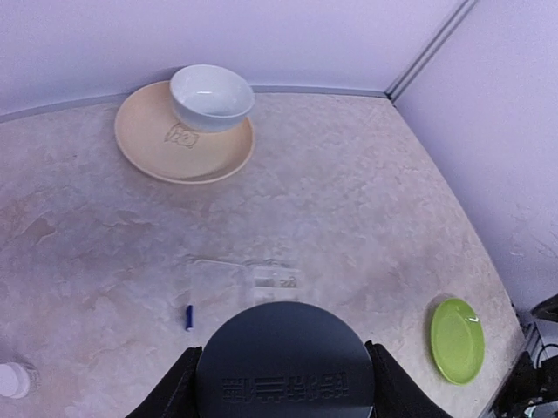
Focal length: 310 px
- Please compare pixel (379,85) and pixel (266,367) and say which is nearer to the camera.
= pixel (266,367)
- Let me check the distance from pixel (379,85) to pixel (173,252). In inches, please. Number only.
= 27.3
- please estimate depth for pixel (277,72)
In inches, please. Number only.
= 22.5
- How much distance separates the camera from pixel (173,252), in inches? Number only.
= 13.3
- Does pixel (183,333) appear closer to the camera than pixel (489,103) in this picture? Answer yes or no.
= Yes.
- Let me know the depth of pixel (397,241). In inches, please. Number only.
= 19.2
- Give an estimate of the distance between pixel (277,72) and pixel (397,241). In inches, please. Number only.
= 15.4
